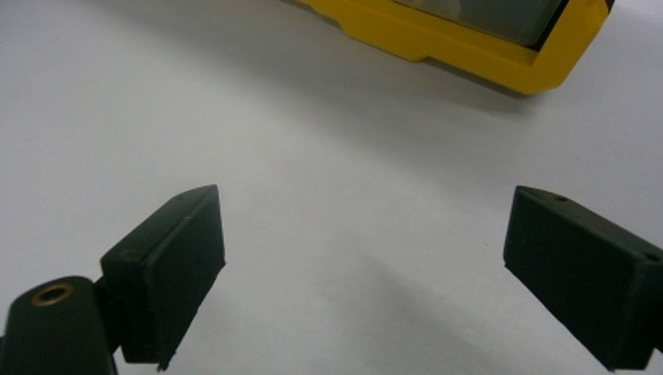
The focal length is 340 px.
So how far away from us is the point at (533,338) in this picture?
~125 millimeters
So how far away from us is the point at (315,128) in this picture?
~182 millimeters
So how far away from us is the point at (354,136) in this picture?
~179 millimeters
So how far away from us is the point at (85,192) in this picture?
~160 millimeters
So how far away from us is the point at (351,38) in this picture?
~225 millimeters
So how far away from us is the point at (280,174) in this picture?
~166 millimeters
